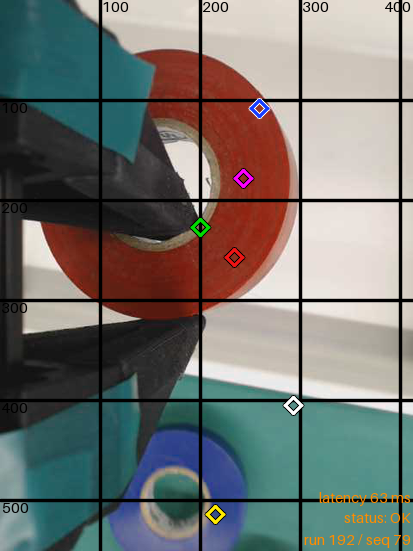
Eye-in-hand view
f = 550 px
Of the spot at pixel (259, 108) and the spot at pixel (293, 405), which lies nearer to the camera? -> spot at pixel (259, 108)
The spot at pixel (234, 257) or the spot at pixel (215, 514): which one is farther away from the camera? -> spot at pixel (215, 514)
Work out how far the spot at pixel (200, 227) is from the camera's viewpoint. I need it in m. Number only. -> 0.142
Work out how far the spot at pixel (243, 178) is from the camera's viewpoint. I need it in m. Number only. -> 0.139
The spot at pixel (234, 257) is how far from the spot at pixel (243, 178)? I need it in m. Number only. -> 0.020
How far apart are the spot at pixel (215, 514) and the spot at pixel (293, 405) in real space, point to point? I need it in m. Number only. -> 0.072
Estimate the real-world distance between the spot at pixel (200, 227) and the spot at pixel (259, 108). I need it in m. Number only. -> 0.034
